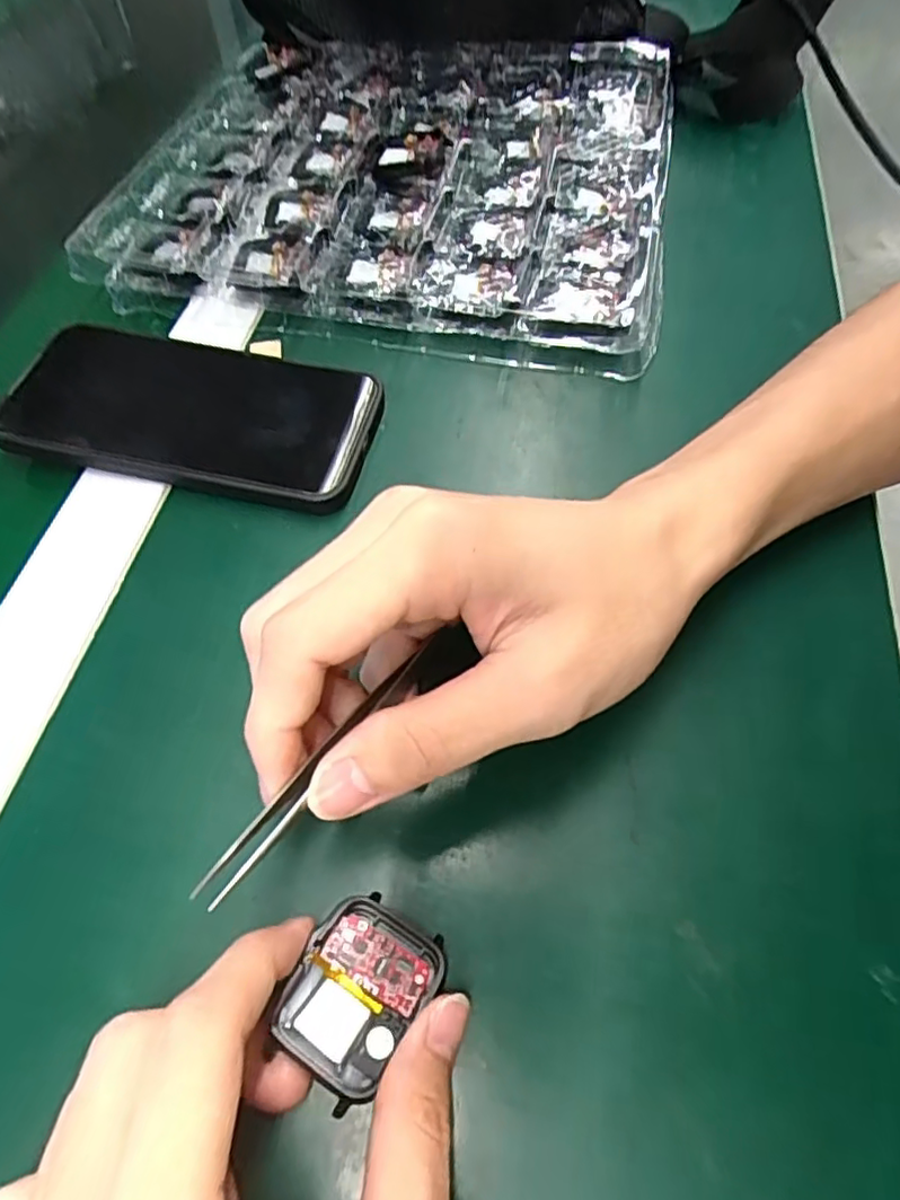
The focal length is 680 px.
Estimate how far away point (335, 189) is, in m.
0.383
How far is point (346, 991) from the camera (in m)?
0.183
